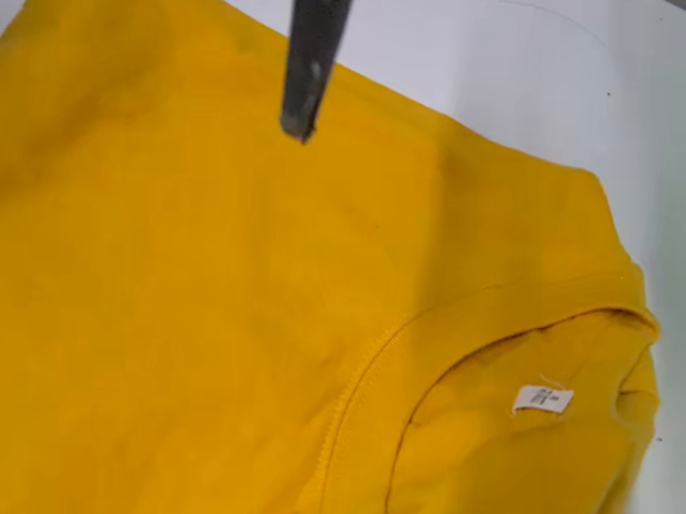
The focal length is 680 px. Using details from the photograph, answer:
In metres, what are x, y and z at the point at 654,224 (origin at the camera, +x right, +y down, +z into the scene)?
(0.152, -0.015, 0.314)

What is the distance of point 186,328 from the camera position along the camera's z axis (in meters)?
0.223

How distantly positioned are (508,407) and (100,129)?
0.165 m

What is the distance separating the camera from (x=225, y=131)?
26.3 centimetres

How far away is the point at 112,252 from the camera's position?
0.761ft

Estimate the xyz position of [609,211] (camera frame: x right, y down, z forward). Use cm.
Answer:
(12.0, -1.9, 29.2)

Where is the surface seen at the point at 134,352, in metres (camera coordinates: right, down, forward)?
(-0.062, 0.029, 0.216)

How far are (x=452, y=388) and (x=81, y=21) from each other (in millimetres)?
175

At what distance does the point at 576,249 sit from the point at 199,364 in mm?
156

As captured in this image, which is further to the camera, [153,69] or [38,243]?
[153,69]

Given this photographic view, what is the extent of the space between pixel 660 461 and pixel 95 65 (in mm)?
252

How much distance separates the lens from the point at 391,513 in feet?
0.654

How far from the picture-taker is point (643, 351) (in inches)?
10.12

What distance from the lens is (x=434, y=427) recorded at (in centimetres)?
21.8

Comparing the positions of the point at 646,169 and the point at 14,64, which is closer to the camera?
the point at 14,64

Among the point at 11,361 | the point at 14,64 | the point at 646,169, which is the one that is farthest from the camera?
the point at 646,169

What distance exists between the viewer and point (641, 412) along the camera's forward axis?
24.9cm

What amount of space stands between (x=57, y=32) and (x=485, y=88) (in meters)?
0.175

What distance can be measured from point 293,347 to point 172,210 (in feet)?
0.200

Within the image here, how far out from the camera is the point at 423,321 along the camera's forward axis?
0.237 metres

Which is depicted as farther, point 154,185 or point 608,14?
point 608,14

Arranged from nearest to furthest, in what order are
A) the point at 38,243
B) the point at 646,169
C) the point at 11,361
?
the point at 11,361, the point at 38,243, the point at 646,169

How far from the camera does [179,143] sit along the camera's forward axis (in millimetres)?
257
